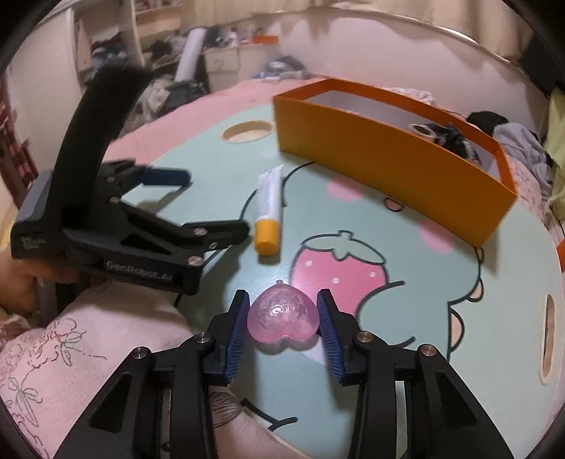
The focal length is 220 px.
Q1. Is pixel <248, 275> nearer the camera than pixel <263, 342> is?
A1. No

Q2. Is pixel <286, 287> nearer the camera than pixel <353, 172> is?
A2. Yes

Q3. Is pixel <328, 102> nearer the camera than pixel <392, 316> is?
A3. No

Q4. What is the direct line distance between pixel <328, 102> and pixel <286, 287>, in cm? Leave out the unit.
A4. 26.6

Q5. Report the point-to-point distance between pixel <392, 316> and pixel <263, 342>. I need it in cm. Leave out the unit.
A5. 7.9

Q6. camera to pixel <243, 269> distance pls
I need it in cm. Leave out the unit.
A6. 14.5

